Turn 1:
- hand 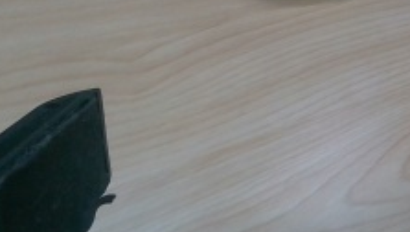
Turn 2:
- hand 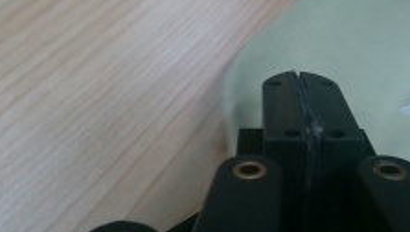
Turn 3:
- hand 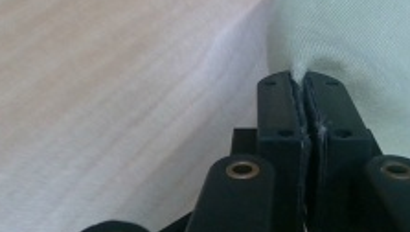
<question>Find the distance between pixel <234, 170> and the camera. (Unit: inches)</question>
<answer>3 in.</answer>
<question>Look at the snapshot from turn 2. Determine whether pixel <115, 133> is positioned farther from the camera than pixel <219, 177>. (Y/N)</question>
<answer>Y.</answer>
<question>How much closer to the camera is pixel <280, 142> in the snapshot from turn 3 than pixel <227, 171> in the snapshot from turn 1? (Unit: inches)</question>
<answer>3 in.</answer>
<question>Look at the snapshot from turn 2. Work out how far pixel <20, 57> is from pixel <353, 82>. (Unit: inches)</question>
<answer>4 in.</answer>
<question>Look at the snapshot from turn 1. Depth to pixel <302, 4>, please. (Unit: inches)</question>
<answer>10 in.</answer>
